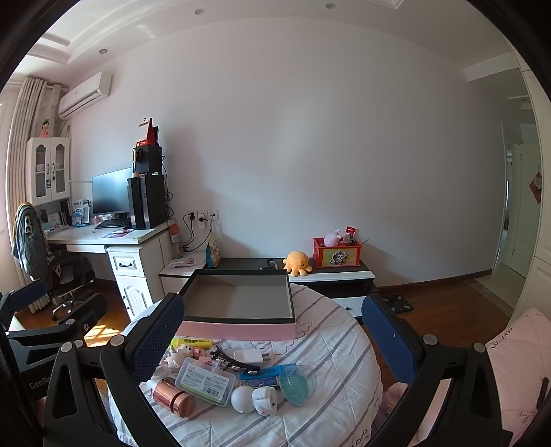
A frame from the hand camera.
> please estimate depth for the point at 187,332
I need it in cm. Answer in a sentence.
In camera coordinates, the point at 187,332 has a depth of 40 centimeters.
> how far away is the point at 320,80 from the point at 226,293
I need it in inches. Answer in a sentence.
From the point at 226,293 to the point at 320,80 it is 64 inches.
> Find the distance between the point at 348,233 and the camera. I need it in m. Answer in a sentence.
Measured from the camera, the point at 348,233 is 1.56 meters away.
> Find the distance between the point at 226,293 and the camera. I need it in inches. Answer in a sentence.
Along the camera's viewing axis, the point at 226,293 is 23 inches out.
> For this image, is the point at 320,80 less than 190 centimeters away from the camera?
Yes.
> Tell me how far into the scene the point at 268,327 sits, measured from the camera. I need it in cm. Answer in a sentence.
Along the camera's viewing axis, the point at 268,327 is 39 centimeters out.
